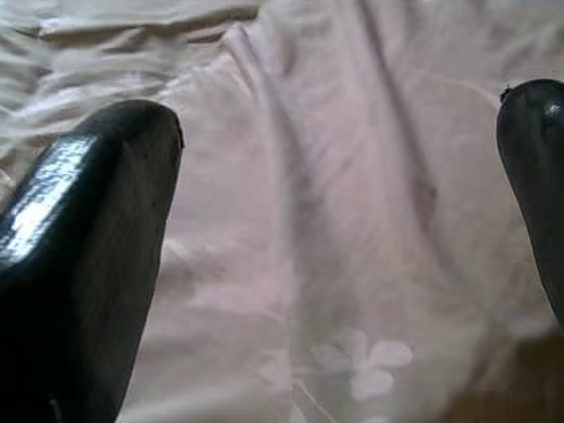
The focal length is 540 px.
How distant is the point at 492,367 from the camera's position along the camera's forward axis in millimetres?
237

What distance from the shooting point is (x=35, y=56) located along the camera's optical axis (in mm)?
649

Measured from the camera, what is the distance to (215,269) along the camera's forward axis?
1.015 feet

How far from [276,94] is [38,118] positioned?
29.7cm

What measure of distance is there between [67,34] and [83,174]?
0.68 m

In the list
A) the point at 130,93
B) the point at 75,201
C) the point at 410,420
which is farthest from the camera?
the point at 130,93

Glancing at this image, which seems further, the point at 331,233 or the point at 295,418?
the point at 331,233

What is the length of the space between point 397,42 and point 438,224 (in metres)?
0.20

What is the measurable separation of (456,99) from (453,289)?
6.66 inches

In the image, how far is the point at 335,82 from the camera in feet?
1.36

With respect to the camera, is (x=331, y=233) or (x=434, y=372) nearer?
(x=434, y=372)

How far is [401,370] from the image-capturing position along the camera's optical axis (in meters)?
0.24

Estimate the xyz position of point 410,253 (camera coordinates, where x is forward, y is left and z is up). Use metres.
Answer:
(0.289, -0.071, -0.023)

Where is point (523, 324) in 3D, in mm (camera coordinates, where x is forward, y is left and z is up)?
(253, -118, -56)

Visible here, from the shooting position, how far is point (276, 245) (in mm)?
314

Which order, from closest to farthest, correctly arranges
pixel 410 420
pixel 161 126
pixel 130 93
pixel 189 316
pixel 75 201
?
pixel 75 201 → pixel 161 126 → pixel 410 420 → pixel 189 316 → pixel 130 93

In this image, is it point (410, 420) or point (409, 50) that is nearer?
point (410, 420)

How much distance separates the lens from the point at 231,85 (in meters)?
0.43

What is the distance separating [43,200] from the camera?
64mm

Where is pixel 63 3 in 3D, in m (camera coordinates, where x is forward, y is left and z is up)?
(0.715, 0.278, 0.268)

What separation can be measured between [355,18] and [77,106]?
0.31 m

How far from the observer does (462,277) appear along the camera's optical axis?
0.894 ft

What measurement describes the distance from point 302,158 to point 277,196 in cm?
3.7
